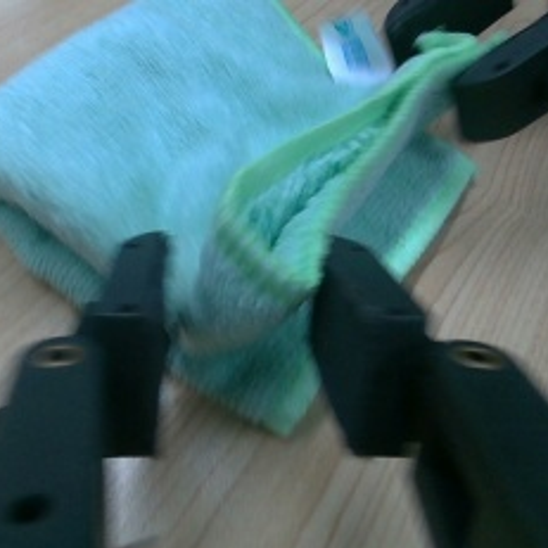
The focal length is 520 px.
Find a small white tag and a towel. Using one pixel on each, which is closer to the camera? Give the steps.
Small white tag: at (361, 51), depth ≈ 18.3 cm
Towel: at (179, 126), depth ≈ 13.8 cm
Depths: 13.8 < 18.3
Answer: towel
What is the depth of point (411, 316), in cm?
7.3
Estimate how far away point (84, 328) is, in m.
0.079
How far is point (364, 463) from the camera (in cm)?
12.1
